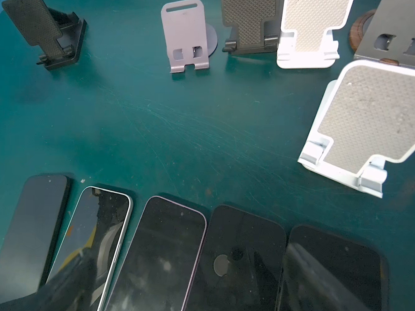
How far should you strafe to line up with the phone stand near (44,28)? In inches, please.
Something like 9.2 in left.
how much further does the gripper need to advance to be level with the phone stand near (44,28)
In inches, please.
Something like 13.0 in.
